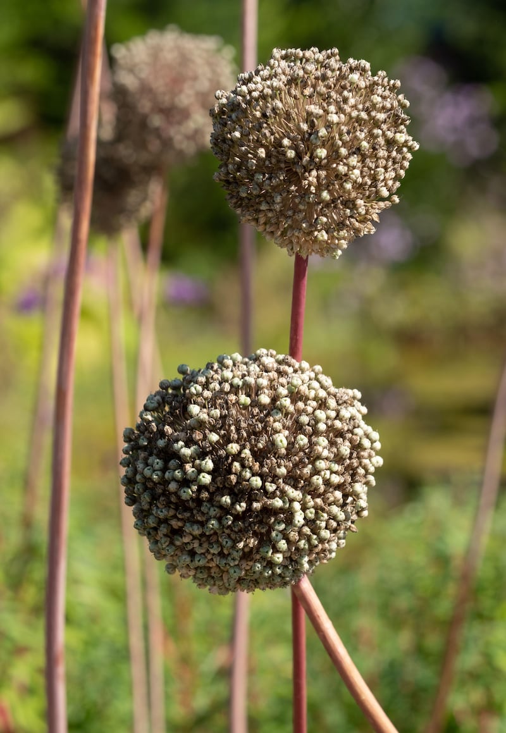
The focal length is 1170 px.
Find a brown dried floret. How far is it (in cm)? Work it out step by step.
Location: (311, 148)
Edge pixels: (308, 50), (317, 253)
Span in the image = √((317 - 308)² + (253 - 50)²) = 203 px
True span ≈ 7.4 cm
Distance from the camera = focal length × true span / span in the image = 1170 × 7.4 / 203 = 42.7 cm
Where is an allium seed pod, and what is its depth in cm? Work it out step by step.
Location: (248, 470)
Edge pixels: (134, 514), (369, 428)
Span in the image = √((369 - 134)² + (514 - 428)²) = 250 px
True span ≈ 9.2 cm
Distance from the camera = focal length × true span / span in the image = 1170 × 9.2 / 250 = 43.1 cm
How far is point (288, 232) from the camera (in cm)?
42.6
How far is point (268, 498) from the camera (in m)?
0.423
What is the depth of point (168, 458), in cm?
43.1
